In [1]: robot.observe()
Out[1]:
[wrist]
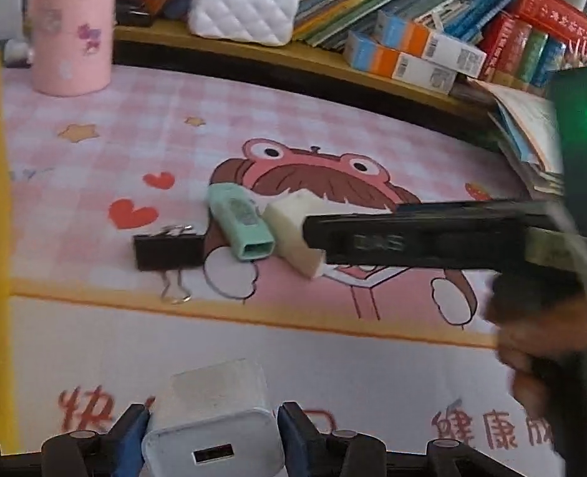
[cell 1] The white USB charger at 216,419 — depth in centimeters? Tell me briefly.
Roughly 11.5 centimeters from the viewpoint.
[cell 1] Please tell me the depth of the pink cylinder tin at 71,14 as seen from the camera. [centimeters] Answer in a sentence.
The pink cylinder tin at 71,14 sits about 37.4 centimeters away.
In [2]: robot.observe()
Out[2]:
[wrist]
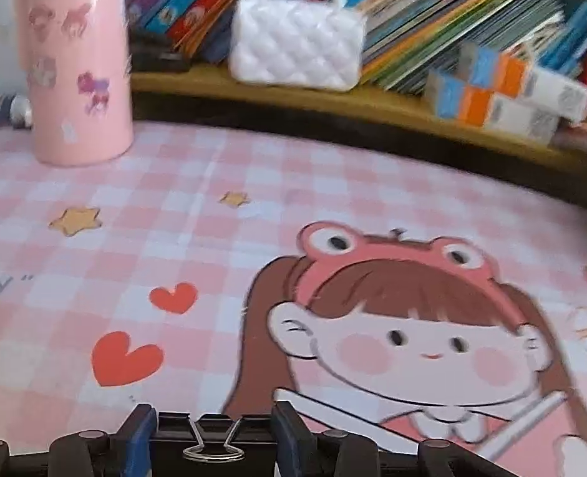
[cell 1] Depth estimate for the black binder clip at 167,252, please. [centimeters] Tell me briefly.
Somewhere near 27.6 centimeters.
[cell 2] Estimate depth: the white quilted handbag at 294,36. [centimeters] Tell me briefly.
Around 41.7 centimeters.
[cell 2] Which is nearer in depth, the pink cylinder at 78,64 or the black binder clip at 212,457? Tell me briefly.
Closer: the black binder clip
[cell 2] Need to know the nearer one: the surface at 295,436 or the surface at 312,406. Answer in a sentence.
The closer one is the surface at 295,436.
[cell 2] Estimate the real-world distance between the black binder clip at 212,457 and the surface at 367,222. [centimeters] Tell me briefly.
~24.0 centimeters
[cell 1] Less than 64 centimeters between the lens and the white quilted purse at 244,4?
yes
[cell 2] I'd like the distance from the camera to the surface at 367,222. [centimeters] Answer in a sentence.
That's 33.6 centimeters.
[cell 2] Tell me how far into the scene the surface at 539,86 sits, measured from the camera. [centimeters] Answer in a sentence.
The camera is 43.2 centimeters from the surface at 539,86.
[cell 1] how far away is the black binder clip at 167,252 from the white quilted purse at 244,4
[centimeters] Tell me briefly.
Around 37.6 centimeters, point to point.
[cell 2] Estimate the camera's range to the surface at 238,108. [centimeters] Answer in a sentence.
The camera is 45.9 centimeters from the surface at 238,108.
